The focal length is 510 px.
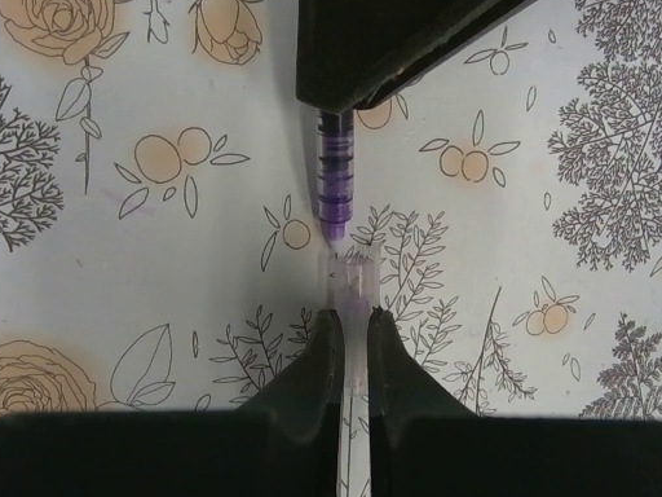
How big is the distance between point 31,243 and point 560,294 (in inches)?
6.28

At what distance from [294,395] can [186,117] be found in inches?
3.35

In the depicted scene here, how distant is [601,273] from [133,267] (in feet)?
0.492

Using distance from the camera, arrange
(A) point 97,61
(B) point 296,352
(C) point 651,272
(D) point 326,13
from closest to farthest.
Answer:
(D) point 326,13 < (A) point 97,61 < (B) point 296,352 < (C) point 651,272

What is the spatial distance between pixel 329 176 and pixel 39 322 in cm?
8.6

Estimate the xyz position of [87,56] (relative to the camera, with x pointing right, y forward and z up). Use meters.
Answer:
(-0.061, 0.130, 0.048)

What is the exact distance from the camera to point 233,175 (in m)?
0.142

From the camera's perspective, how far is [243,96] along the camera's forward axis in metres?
0.139

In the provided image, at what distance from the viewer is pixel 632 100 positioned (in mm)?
161

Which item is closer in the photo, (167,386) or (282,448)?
(282,448)

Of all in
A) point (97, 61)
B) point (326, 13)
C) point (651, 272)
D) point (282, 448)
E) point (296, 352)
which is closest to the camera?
point (282, 448)

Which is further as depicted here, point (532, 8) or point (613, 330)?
point (613, 330)

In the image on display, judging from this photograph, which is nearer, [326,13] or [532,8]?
[326,13]

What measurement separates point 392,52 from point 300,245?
0.064 m

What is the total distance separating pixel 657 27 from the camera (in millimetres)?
159

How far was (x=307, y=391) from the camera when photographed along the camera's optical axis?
86 mm

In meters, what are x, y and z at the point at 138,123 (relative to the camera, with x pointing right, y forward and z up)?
(-0.050, 0.135, 0.032)

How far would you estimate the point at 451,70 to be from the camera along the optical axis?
148 millimetres

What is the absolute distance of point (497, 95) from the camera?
5.99 inches

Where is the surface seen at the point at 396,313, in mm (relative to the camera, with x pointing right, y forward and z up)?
(20, 158, -20)

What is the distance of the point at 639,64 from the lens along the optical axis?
0.524ft

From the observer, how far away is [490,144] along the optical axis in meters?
0.154

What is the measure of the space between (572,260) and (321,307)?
0.087 m
